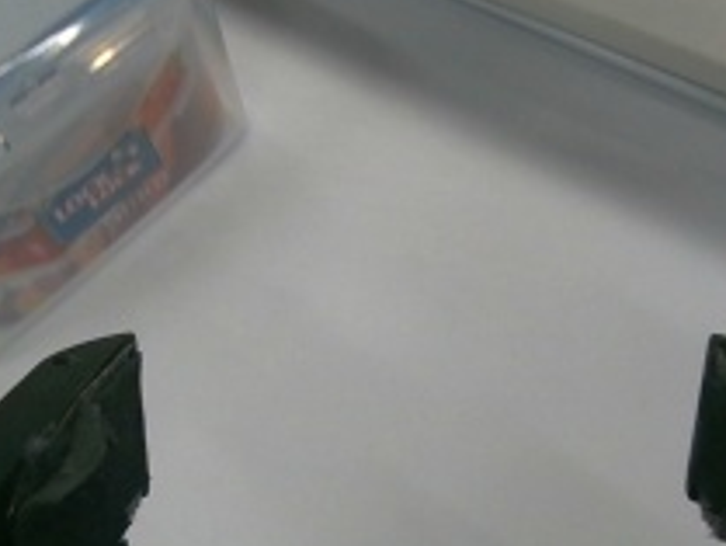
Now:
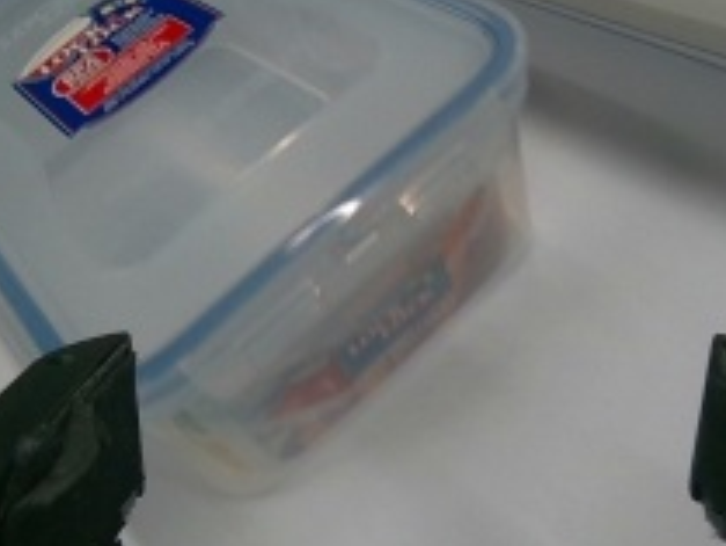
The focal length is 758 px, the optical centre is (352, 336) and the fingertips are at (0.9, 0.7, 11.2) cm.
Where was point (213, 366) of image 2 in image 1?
out of view
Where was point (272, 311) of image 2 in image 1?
out of view
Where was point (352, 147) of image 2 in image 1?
[34, 11]
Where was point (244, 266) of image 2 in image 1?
out of view
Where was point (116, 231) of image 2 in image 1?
out of view
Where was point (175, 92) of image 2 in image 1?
out of view
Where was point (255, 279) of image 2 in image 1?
out of view
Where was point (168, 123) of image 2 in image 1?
out of view
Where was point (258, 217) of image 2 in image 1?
out of view
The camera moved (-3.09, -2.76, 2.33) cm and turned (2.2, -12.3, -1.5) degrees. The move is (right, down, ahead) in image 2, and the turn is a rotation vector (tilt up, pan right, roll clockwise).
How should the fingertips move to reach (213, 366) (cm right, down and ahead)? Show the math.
In image 1: out of view, so can't triangulate
Depth by eye ≈ 14.4 cm
Right of the camera = (x - centre x) * depth / focal length = (213 - 352) * 14.4 / 758 = -2.6 cm
Down from the camera = (y - centre y) * depth / focal length = (366 - 336) * 14.4 / 758 = 0.6 cm
From the fingertips = (right, down, depth) - fingertips = (-2.6, 0.6, 14.4) - (0.9, 0.7, 11.2) = (-3.5, -0.1, 3.2) cm
Is that point where the fingertips would close? no
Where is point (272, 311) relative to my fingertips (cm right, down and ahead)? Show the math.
In image 1: out of view, so can't triangulate
Depth by eye ≈ 14.6 cm
Right of the camera = (x - centre x) * depth / focal length = (272 - 352) * 14.6 / 758 = -1.5 cm
Down from the camera = (y - centre y) * depth / focal length = (311 - 336) * 14.6 / 758 = -0.5 cm
From the fingertips = (right, down, depth) - fingertips = (-1.5, -0.5, 14.6) - (0.9, 0.7, 11.2) = (-2.4, -1.2, 3.4) cm
Is that point where the fingertips would close? no
